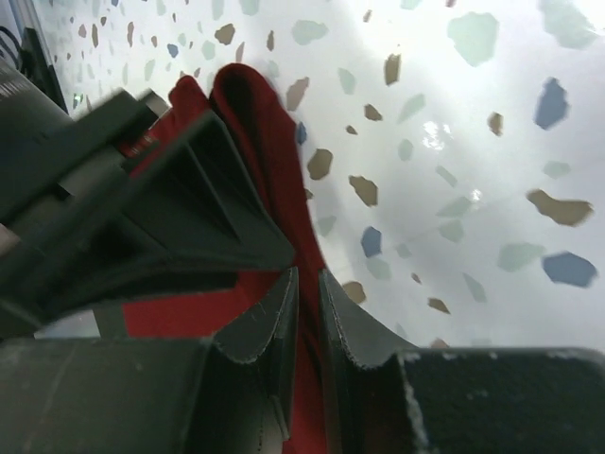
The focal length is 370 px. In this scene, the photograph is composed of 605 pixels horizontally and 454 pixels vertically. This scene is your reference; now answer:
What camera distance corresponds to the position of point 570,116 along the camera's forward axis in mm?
121

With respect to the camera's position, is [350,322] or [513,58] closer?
[350,322]

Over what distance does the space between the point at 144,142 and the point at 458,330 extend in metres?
0.152

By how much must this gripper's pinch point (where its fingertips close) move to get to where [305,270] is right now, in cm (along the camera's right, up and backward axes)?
(-0.1, -0.3, -5.2)

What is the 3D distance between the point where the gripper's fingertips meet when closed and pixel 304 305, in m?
0.054

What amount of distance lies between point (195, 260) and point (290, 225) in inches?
3.04

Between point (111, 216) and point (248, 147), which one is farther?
point (248, 147)

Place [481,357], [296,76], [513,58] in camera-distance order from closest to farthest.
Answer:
[481,357] → [513,58] → [296,76]

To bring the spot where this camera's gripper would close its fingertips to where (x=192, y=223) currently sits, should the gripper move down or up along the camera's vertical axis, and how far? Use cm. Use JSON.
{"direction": "up", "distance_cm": 2.1}

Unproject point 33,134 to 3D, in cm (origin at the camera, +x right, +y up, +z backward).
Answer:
(-8.3, 2.9, -11.0)

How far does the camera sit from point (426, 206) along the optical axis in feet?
0.526

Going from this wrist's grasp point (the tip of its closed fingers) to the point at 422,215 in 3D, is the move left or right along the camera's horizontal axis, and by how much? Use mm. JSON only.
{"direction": "right", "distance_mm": 50}

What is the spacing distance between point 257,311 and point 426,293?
96mm

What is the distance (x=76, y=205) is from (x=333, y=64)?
0.438 ft

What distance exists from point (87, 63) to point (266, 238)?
13.83 inches

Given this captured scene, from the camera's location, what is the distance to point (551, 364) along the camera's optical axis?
3.2cm

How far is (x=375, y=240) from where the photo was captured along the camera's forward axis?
0.594 feet

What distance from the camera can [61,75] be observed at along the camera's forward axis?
0.443 meters

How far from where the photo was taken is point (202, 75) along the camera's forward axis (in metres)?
0.253

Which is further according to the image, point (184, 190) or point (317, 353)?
point (317, 353)

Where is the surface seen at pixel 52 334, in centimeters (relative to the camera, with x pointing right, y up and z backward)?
(-41.7, -16.4, -59.4)

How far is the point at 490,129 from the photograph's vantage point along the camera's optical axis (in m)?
0.138

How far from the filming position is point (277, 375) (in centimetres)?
7.5

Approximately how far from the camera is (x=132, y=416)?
1.18 inches

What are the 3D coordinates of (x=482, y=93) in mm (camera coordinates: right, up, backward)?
(64, 52, -138)

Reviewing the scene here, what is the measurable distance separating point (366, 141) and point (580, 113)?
0.083 metres

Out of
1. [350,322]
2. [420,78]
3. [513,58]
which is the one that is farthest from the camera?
[420,78]
